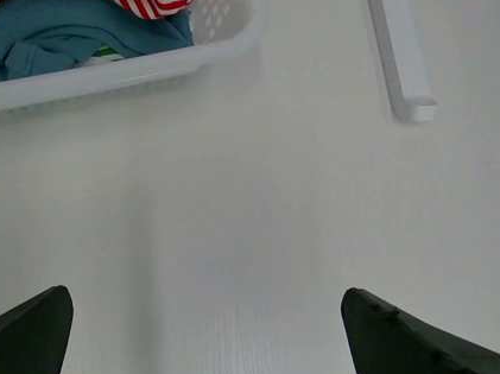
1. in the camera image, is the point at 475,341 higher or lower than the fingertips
Lower
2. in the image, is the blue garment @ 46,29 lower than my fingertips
No
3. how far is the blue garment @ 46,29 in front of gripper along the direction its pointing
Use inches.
10
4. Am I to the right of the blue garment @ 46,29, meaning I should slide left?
Yes
